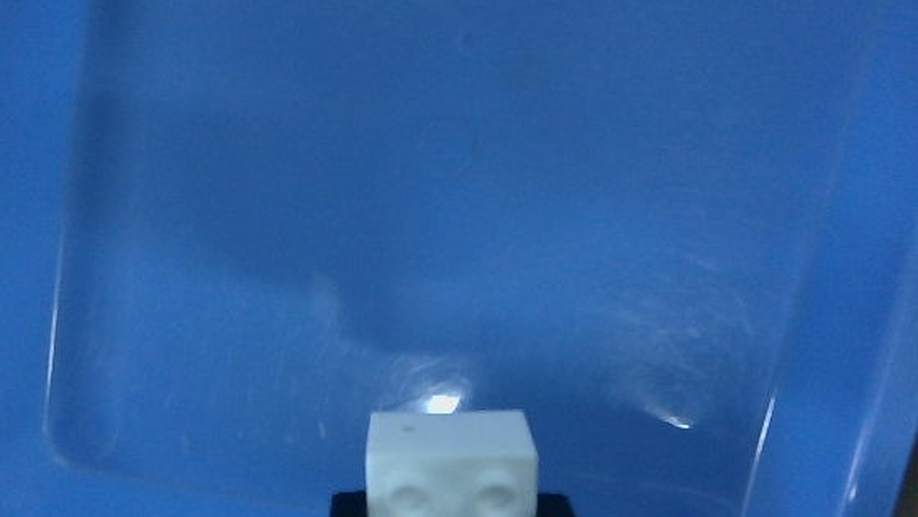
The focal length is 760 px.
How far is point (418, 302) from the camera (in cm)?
22.4
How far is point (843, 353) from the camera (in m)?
0.21
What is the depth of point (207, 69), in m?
0.21
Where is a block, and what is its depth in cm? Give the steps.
Position in the image: (453, 478)
Opposite edges: (368, 507), (535, 507)
Span in pixels = 535 - 368 = 167 px
Actual span: about 3.1 cm
Distance = focal length * actual span / span in pixels = 760 * 3.1 / 167 = 14.1 cm
